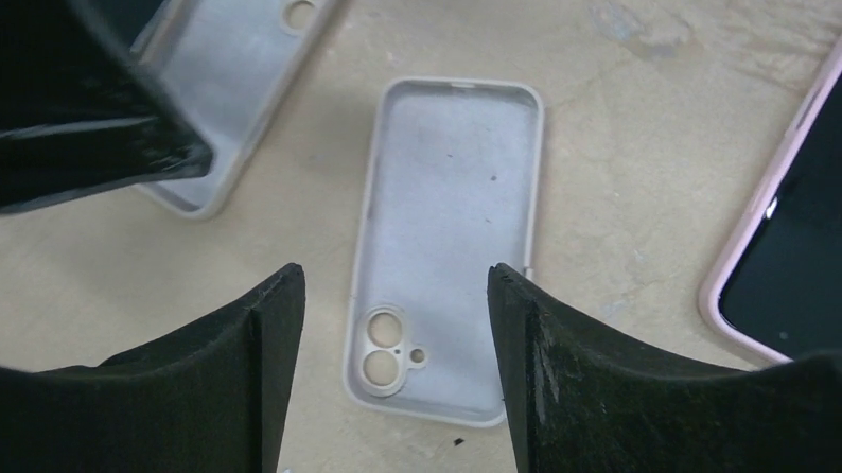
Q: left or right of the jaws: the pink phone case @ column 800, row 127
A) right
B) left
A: A) right
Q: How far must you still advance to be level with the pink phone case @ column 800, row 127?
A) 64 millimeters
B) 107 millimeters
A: A) 64 millimeters
